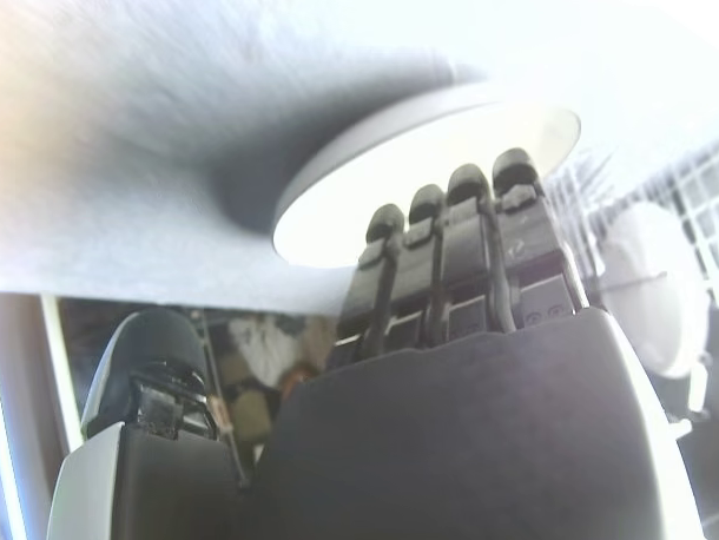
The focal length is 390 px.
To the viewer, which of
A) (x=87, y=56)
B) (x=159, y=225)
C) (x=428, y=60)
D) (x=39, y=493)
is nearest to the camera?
(x=87, y=56)

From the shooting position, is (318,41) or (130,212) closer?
(318,41)

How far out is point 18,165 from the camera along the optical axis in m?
0.15

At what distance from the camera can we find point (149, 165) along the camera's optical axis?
0.18 metres

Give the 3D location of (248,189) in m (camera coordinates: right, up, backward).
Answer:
(-0.061, 0.044, -0.221)

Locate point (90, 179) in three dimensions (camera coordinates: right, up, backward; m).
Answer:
(-0.114, 0.038, -0.173)

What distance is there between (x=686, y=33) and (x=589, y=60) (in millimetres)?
65

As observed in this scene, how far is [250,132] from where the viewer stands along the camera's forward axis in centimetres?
17.7

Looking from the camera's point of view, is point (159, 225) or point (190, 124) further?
point (159, 225)

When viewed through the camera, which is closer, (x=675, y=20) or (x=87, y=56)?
(x=87, y=56)

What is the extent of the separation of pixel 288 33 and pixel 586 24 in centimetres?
13.9

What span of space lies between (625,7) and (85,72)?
0.22 metres

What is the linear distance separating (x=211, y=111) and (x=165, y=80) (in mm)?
22

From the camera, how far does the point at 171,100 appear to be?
146 mm

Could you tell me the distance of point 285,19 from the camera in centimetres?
12.9

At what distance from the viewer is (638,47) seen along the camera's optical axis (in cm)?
21.0

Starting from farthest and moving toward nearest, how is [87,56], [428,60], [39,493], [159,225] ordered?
[39,493], [159,225], [428,60], [87,56]

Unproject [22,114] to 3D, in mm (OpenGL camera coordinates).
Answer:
(-109, 50, -131)

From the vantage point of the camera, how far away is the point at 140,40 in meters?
0.12

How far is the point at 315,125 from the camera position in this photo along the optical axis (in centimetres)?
18.6

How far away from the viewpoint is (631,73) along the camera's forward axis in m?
0.23

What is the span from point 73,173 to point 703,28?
33.2 centimetres

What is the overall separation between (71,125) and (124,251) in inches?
4.69
